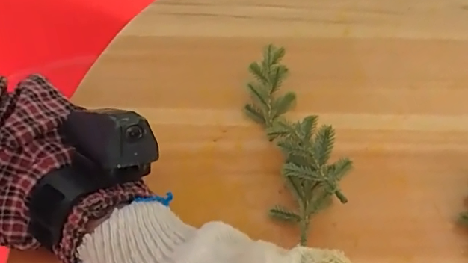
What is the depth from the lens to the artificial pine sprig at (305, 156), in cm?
34.9
